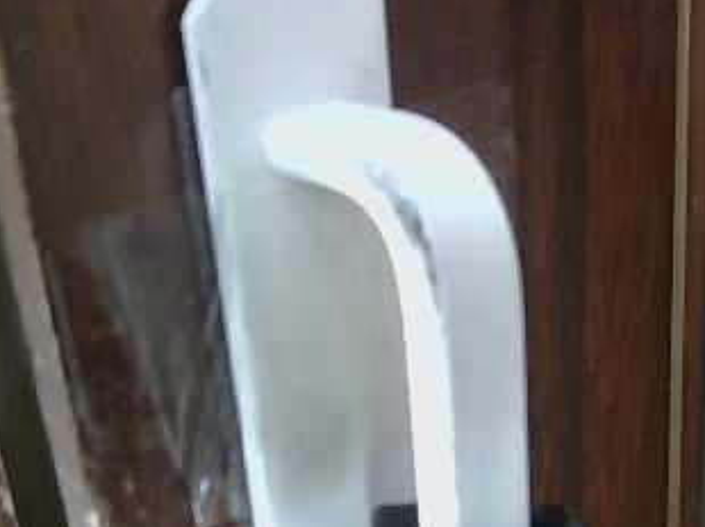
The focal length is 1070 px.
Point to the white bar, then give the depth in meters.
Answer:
(415, 330), 0.127 meters

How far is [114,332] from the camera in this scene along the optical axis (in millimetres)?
166

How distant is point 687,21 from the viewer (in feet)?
0.854

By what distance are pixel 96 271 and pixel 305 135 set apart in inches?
1.62

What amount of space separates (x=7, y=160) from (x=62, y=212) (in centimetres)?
1.1

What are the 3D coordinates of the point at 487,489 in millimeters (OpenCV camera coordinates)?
(17, 28, 131)

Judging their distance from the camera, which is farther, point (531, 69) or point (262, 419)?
point (531, 69)

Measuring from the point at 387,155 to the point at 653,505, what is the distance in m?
0.200

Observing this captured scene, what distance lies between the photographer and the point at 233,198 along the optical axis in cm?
15.9

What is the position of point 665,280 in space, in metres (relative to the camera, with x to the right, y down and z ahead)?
(0.082, 0.005, 0.277)

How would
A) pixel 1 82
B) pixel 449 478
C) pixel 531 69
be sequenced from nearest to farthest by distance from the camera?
pixel 449 478 < pixel 1 82 < pixel 531 69

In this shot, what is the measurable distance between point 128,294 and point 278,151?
34 millimetres

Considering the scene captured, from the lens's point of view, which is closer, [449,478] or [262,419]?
[449,478]

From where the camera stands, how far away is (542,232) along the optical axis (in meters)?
0.245

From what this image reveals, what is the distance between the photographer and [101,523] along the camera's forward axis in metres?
0.173

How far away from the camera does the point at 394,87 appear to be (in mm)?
207

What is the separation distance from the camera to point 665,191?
0.269 m

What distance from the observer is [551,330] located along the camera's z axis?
254 mm
